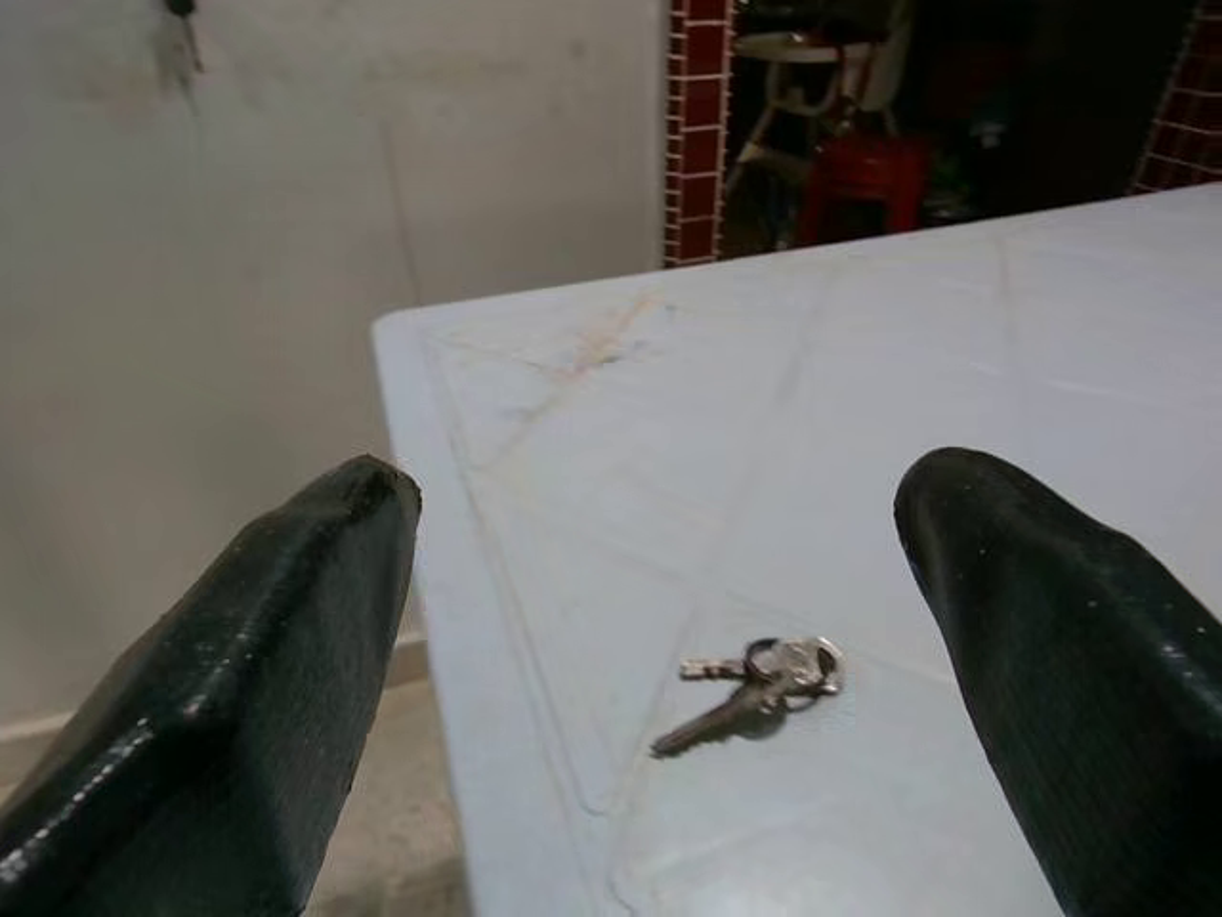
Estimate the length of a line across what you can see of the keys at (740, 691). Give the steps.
Physical size ~ 2.4 cm
Edge pixels: (731, 659), (753, 731)
Size in the image = sqrt((753 - 731)**2 + (731 - 659)**2) = 75 px
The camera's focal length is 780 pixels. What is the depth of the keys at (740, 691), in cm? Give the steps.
Distance from the camera = focal length * physical size / size in the image = 780 * 2.4 / 75 = 25.0 cm
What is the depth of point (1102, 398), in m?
0.390
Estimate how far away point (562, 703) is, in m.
0.243
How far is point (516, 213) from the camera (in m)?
0.871
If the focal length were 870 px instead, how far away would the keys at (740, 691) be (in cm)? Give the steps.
Distance from the camera = focal length * physical size / size in the image = 870 * 2.4 / 75 = 27.8 cm
